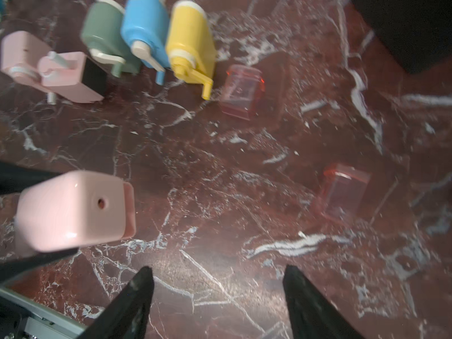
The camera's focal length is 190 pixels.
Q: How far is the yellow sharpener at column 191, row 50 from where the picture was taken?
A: ~24.0 centimeters
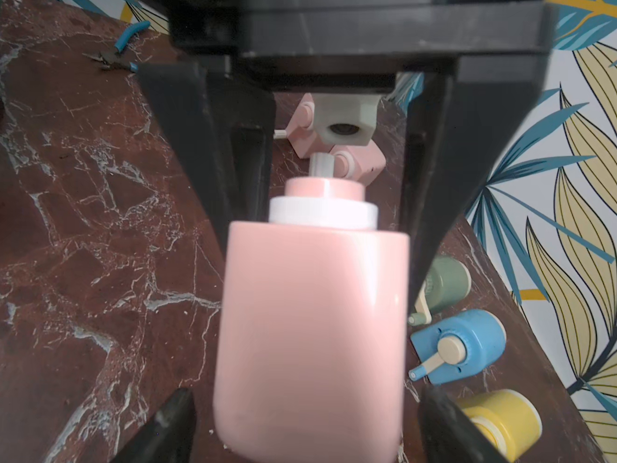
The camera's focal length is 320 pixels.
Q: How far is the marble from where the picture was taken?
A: ~24.4 centimeters
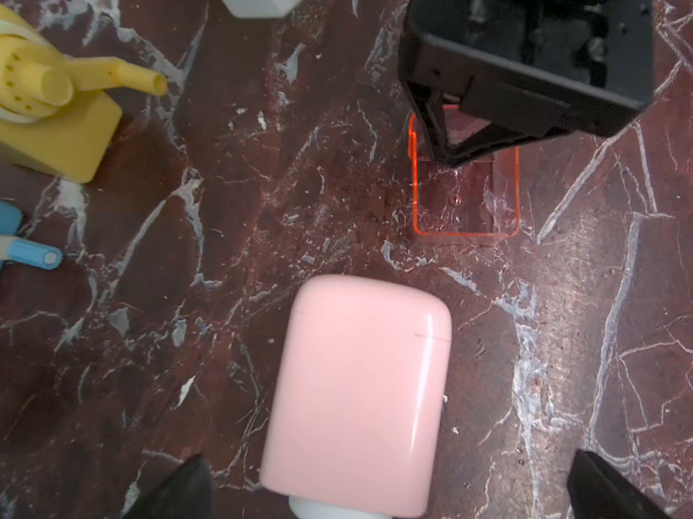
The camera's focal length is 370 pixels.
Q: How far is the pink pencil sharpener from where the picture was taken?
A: ~11.2 centimeters
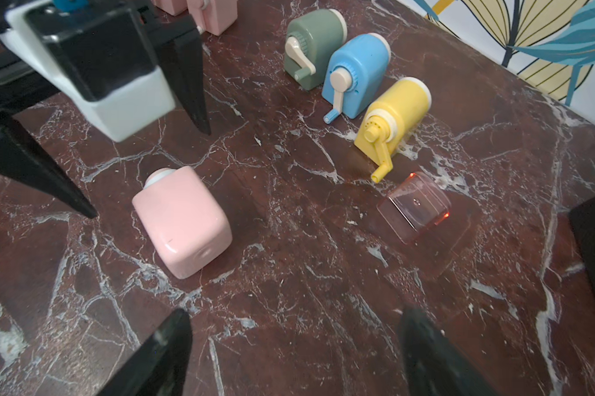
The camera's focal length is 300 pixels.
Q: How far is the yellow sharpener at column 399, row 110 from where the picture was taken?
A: ~30.3 centimeters
